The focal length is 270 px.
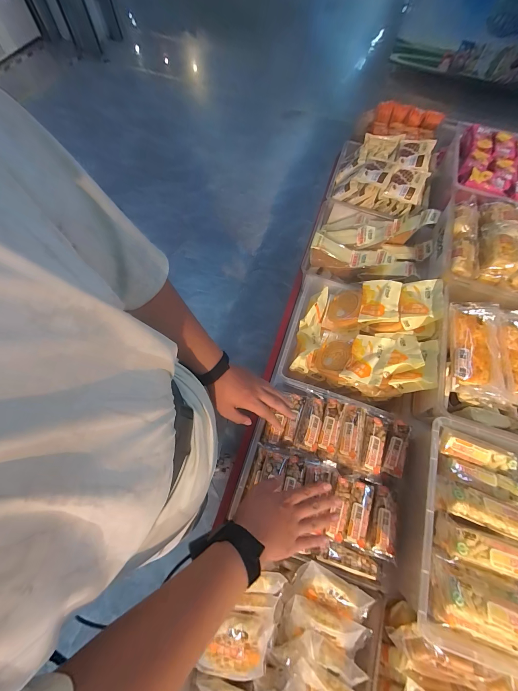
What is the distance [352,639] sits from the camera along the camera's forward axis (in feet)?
1.388

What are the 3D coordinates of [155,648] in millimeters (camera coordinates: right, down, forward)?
(-99, 287, 260)

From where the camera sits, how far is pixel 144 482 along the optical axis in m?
0.249

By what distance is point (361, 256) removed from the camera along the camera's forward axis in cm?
74.6

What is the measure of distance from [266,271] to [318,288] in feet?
3.402

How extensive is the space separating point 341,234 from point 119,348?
74.8cm

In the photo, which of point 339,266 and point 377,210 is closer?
point 339,266

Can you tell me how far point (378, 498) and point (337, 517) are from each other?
0.348 ft

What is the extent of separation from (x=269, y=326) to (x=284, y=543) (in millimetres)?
1205

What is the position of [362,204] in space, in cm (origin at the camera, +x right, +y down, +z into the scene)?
(31.4, -42.8, 83.0)

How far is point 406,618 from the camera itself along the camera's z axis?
413 millimetres

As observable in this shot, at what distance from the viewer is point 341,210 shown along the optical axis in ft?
2.821

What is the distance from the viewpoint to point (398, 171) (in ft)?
2.645

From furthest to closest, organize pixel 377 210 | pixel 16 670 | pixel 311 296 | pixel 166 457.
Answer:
pixel 377 210 > pixel 311 296 > pixel 166 457 > pixel 16 670

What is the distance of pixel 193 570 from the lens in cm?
32.7

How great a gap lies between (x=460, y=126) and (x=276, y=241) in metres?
1.070

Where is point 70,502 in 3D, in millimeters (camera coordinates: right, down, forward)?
(-125, 103, 181)

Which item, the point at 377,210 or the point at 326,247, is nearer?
the point at 326,247

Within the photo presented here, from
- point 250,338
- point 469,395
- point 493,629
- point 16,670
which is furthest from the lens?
point 250,338

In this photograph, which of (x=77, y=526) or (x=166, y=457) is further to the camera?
(x=166, y=457)

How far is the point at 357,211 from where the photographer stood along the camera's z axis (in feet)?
2.741

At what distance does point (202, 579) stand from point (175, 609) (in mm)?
36

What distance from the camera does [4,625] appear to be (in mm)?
144
